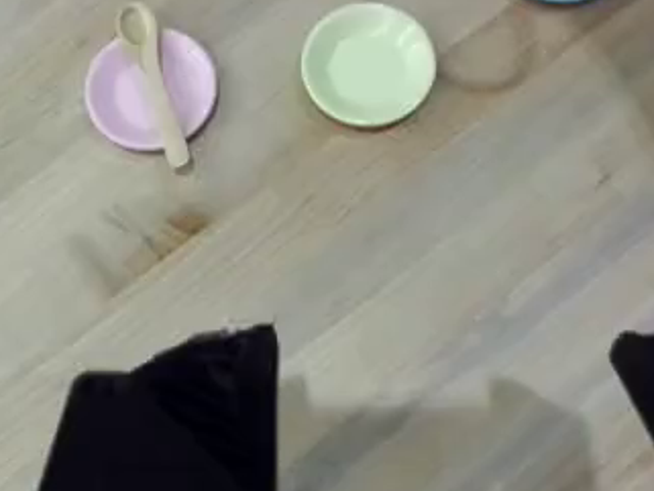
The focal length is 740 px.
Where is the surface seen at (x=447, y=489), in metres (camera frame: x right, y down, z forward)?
(0.064, 0.131, 0.394)

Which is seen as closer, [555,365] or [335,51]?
[555,365]

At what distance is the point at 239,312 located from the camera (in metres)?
0.419

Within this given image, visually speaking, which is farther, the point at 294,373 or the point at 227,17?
the point at 227,17

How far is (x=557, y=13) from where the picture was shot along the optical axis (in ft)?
1.546

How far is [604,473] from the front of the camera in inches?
15.64

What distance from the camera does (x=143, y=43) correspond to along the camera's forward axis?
0.455m

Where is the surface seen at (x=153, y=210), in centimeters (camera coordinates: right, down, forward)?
(-10.2, -2.0, 43.5)

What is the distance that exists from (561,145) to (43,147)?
308mm

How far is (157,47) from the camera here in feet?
1.494

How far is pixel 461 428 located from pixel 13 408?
24.9cm

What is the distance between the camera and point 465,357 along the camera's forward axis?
0.413 metres

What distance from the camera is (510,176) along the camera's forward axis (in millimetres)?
443

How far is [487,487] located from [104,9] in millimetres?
366

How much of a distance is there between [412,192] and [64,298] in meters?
0.211

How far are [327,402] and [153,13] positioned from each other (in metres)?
0.265

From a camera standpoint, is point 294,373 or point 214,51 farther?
point 214,51

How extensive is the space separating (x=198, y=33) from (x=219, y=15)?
0.057 ft

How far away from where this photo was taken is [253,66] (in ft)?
1.512

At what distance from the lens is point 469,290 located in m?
0.424

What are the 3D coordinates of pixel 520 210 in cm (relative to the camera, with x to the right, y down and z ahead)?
(11.1, -1.9, 43.7)
